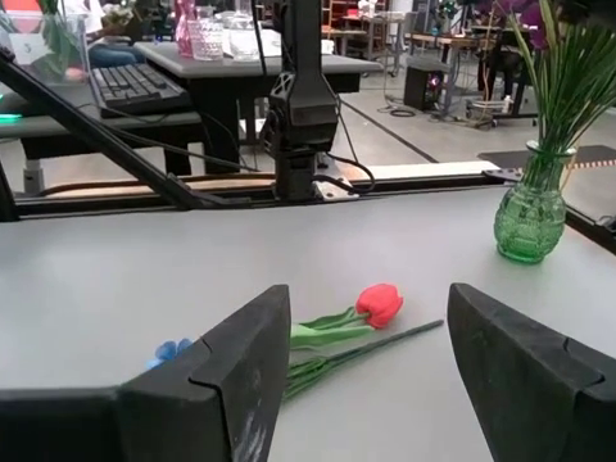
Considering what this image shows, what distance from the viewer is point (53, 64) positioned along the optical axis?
0.98 m

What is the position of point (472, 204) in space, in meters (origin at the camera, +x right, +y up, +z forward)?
(0.243, 0.039, 0.597)

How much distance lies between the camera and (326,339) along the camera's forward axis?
0.34 metres

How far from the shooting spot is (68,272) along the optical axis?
0.44 m

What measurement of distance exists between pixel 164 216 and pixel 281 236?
0.16 meters

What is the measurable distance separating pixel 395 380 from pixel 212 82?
0.67 meters

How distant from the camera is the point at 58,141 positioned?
739 millimetres

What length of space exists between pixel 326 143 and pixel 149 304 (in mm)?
293

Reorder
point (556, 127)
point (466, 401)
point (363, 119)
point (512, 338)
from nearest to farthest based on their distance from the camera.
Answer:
1. point (512, 338)
2. point (466, 401)
3. point (556, 127)
4. point (363, 119)

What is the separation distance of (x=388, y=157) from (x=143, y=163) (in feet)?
9.75

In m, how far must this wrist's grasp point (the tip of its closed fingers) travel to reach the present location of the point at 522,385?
0.04

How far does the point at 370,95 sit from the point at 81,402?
548.2cm

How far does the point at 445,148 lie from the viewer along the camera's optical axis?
3.53 m

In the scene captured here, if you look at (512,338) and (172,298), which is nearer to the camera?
(512,338)

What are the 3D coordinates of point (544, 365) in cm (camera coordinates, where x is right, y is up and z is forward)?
(3.8, -2.1, 6.3)

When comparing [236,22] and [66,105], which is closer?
[66,105]

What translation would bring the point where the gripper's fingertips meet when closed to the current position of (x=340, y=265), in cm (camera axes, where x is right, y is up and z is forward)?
(2.0, -1.8, 34.9)

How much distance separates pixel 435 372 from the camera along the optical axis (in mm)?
326

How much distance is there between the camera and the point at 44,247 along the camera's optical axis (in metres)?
0.47

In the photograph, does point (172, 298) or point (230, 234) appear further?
point (230, 234)

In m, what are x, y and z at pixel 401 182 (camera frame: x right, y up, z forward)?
(0.148, 0.076, 0.648)

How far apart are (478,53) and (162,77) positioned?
4.46 metres

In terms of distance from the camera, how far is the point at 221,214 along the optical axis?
0.55m

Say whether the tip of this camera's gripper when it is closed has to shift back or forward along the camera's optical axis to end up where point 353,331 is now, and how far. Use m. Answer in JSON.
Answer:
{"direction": "forward", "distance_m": 0.233}

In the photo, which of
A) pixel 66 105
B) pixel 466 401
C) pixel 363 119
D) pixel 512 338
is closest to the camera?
pixel 512 338

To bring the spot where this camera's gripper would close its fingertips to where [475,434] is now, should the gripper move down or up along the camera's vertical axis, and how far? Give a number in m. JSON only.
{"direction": "down", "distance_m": 0.121}

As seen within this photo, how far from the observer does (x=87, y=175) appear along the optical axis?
729mm
